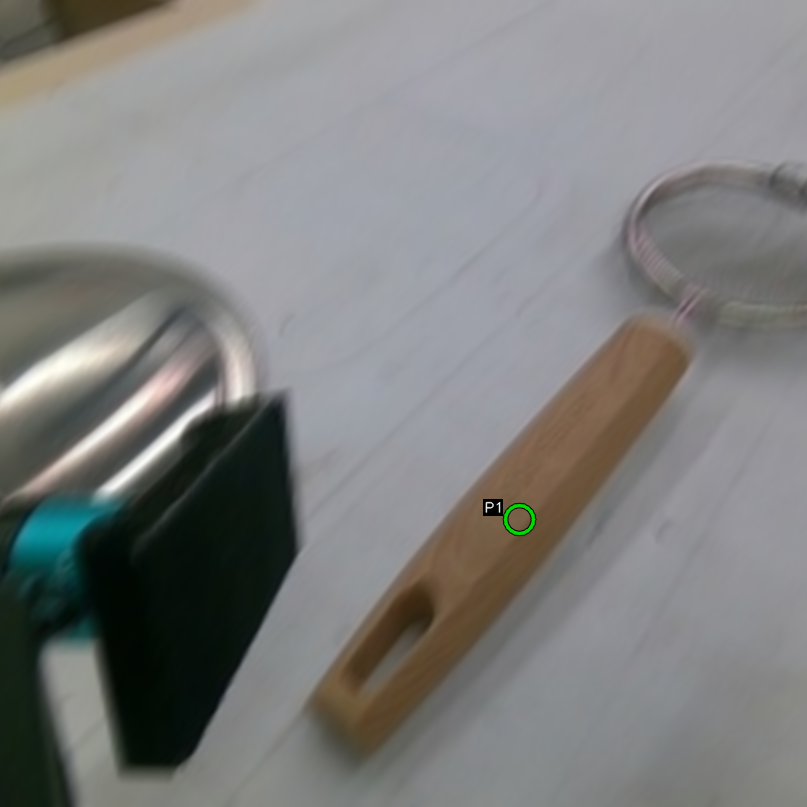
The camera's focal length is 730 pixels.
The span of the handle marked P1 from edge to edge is 0.022 metres.
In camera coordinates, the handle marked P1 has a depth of 0.150 metres.
